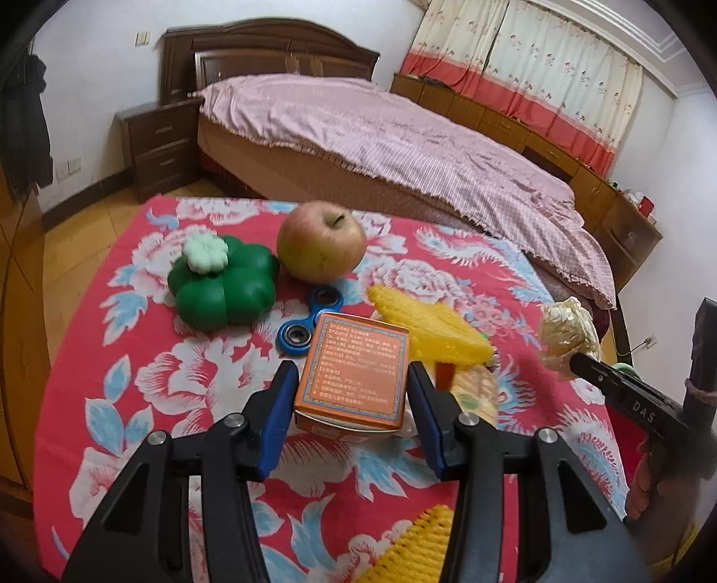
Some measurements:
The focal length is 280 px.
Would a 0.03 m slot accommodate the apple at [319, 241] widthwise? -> no
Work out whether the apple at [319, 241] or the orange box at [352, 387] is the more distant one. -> apple
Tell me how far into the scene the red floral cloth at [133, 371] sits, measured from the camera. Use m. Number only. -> 0.147
